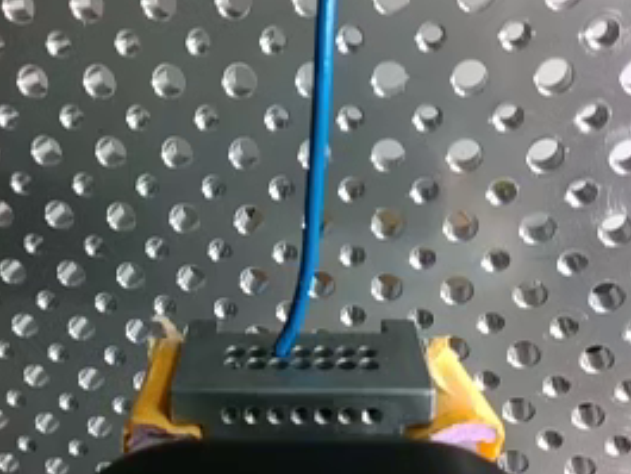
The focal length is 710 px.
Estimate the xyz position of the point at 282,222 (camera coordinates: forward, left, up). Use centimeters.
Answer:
(20.9, 1.0, 0.4)

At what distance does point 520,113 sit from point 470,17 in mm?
28

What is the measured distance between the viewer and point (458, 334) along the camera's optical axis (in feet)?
0.704

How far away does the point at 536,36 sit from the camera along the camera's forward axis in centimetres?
17.9

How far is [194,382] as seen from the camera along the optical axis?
0.349ft

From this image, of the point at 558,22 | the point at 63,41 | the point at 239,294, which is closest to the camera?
the point at 558,22

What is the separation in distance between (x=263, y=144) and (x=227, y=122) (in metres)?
0.011

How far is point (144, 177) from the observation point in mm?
209

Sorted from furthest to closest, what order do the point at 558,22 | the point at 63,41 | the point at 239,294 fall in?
1. the point at 239,294
2. the point at 63,41
3. the point at 558,22

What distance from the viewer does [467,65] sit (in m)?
0.186

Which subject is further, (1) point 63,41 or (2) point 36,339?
(2) point 36,339

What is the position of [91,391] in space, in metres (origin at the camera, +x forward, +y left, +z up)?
(0.244, 0.078, -0.054)

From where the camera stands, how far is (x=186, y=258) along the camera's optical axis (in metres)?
0.218

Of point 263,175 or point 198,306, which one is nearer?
point 263,175

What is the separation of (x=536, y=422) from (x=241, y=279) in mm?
101

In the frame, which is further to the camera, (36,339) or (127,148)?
(36,339)

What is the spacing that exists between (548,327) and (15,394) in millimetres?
184

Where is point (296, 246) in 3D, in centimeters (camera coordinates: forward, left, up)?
(21.1, 0.6, -0.3)

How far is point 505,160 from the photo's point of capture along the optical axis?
0.192 metres

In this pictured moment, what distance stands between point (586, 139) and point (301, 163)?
2.93 inches

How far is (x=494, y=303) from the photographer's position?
0.685 ft

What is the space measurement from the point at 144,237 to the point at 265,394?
0.406 ft

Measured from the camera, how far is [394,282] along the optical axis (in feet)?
0.700
